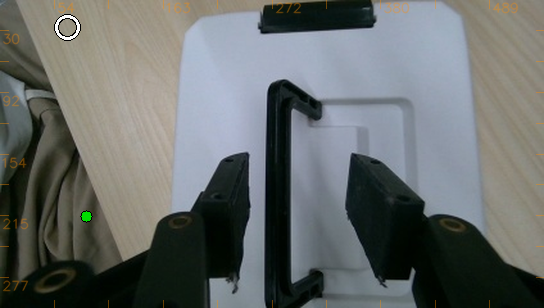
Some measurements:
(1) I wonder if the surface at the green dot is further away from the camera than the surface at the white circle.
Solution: Yes
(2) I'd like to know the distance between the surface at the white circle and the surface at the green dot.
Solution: 181 millimetres
